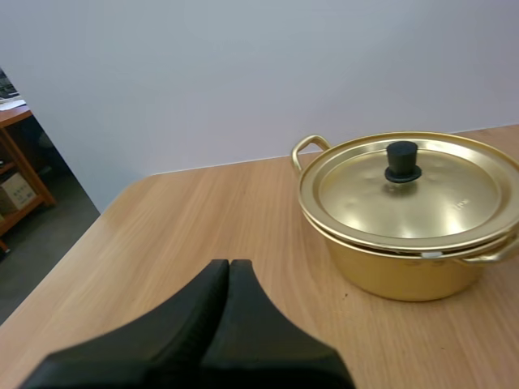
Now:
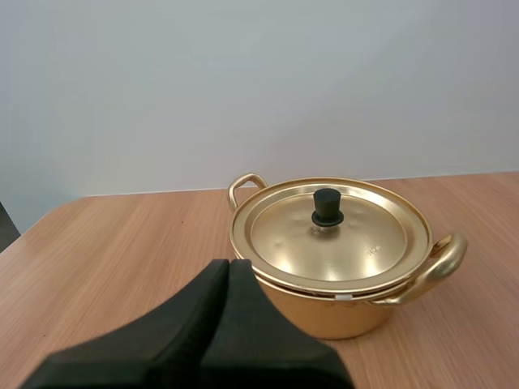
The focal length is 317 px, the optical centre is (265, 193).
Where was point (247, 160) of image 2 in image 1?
[305, 124]
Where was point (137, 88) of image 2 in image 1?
[190, 62]
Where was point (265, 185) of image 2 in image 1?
[329, 146]
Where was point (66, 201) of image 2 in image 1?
[135, 180]
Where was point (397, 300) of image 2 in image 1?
[495, 257]
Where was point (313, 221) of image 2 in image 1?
[387, 178]
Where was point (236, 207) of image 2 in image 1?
[301, 170]
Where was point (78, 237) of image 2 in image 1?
[150, 212]
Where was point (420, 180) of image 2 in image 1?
[504, 129]
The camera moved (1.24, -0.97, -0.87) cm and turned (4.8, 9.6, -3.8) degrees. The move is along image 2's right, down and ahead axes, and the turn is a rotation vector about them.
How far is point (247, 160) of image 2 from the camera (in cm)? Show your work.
Match in image 1: (305, 124)
Lens distortion: small
Corrected for the turn = (305, 124) rotated by (-4.8, -9.6, 3.8) degrees = (255, 153)
Parallax in x = 255 - 247 = 8 px, too small to triangulate
Depth: about 48.9 cm
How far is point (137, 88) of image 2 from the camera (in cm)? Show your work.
Match in image 1: (190, 62)
Lens distortion: small
Corrected for the turn = (190, 62) rotated by (-4.8, -9.6, 3.8) degrees = (143, 80)
Parallax in y = 80 - 88 = -8 px, too small to triangulate
Depth: about 43.8 cm
